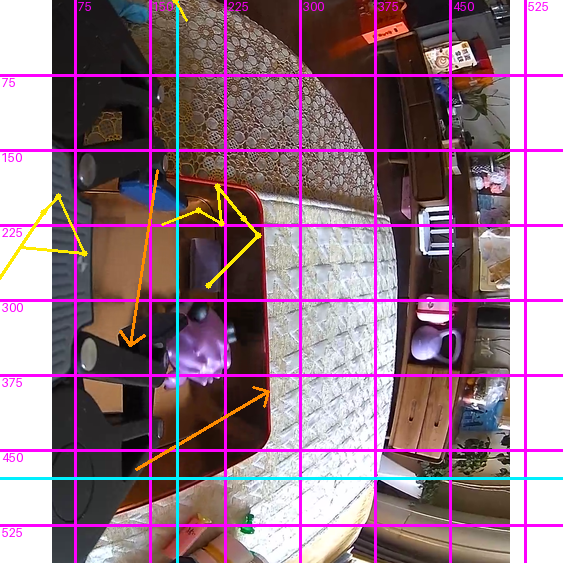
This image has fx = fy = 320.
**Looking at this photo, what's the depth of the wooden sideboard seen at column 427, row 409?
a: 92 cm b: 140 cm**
b: 140 cm

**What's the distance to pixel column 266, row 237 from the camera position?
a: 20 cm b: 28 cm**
b: 28 cm

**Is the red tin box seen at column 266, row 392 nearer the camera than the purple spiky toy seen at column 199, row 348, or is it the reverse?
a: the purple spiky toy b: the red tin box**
a: the purple spiky toy

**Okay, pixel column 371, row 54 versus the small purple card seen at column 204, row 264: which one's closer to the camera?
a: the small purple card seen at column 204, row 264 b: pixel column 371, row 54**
a: the small purple card seen at column 204, row 264

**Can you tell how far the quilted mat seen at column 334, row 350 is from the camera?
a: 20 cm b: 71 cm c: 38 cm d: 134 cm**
c: 38 cm

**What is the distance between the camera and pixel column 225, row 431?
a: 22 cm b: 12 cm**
a: 22 cm

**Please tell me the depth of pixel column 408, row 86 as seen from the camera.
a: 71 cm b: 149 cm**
b: 149 cm

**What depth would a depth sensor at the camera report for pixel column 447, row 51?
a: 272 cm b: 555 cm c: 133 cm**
c: 133 cm

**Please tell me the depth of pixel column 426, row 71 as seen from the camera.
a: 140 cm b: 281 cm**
a: 140 cm

